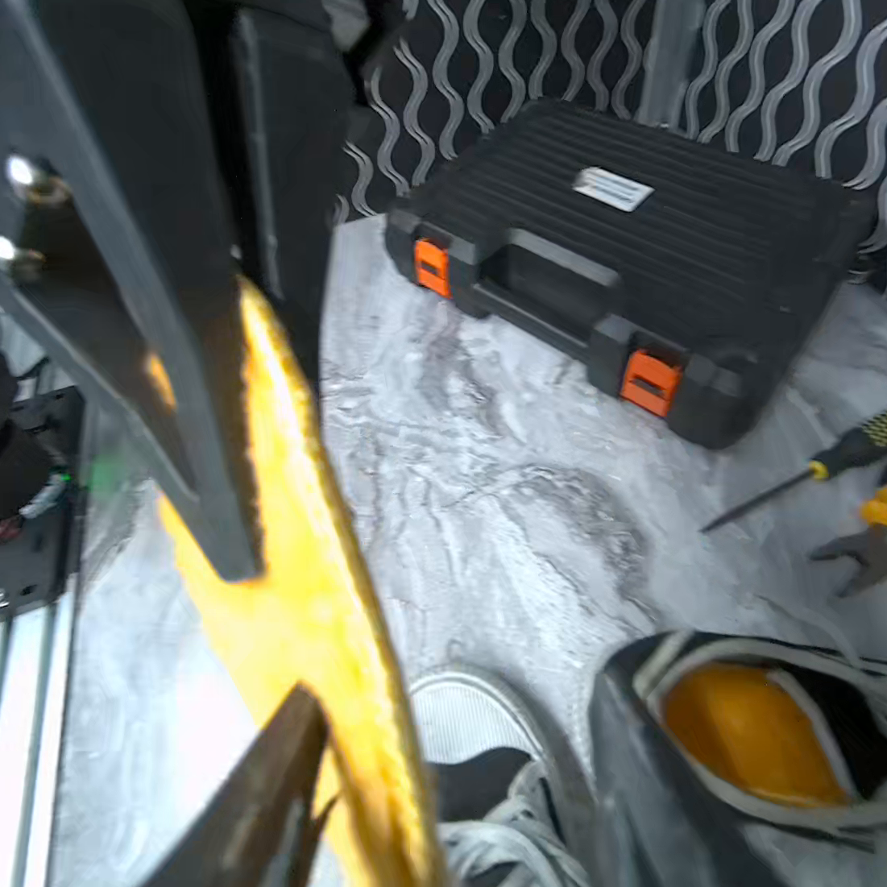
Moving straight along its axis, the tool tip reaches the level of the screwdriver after 27.3 cm.
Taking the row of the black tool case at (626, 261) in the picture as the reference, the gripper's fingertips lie below it.
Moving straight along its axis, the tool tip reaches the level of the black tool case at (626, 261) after 39.1 cm.
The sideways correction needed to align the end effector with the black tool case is 13.3 cm to the right.
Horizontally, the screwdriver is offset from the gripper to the right.
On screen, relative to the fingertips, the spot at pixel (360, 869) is lower.
